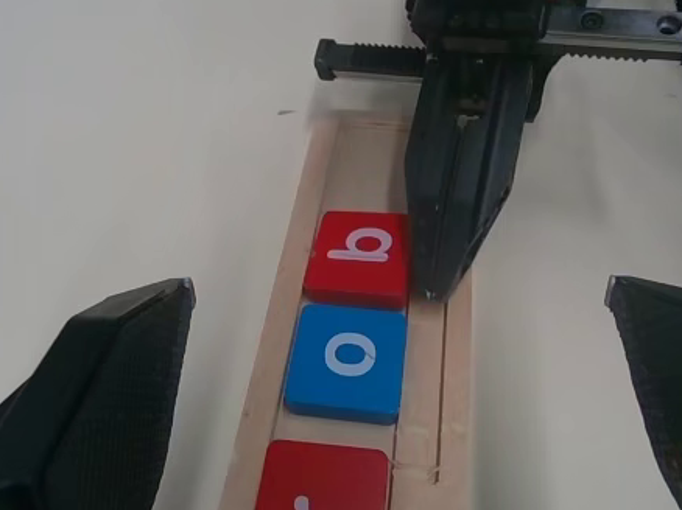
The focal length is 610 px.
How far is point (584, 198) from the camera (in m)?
0.205
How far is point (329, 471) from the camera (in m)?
0.145
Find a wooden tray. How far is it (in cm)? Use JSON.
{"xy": [354, 168], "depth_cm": 20.9}
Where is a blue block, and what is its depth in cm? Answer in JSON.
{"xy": [346, 356], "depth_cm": 16.1}
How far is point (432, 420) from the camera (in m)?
0.155
